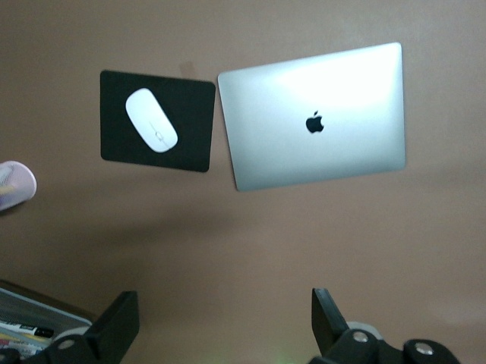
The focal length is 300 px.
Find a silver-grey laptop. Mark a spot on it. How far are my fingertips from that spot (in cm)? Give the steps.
Where the fingertips would meet: at (226, 296), depth ≈ 16.4 cm
Silver-grey laptop: at (320, 117), depth ≈ 50.6 cm
Ahead = object depth − fingertip depth = 50.6 − 16.4 = 34.2 cm
Right of the fingertips ≈ 13.9 cm
Down from the fingertips ≈ -17.8 cm
Straight-line distance = √(ahead² + right² + down²) = √(34.2² + 13.9² + (-17.8)²) = 41.0 cm
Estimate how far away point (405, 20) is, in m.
0.465
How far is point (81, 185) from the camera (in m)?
0.569
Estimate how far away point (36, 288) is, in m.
0.635
